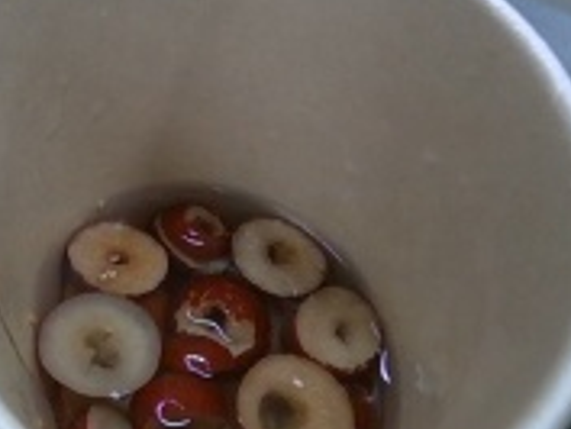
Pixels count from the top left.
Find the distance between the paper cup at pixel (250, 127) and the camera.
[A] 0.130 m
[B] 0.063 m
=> A
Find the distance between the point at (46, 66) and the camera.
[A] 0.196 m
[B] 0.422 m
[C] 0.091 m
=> C
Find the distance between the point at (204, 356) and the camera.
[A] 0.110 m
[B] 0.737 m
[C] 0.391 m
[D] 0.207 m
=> A
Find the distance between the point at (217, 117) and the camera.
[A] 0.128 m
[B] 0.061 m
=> A
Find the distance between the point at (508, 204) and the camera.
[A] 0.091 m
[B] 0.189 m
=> A
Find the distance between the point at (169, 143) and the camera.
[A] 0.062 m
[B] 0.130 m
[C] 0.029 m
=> B
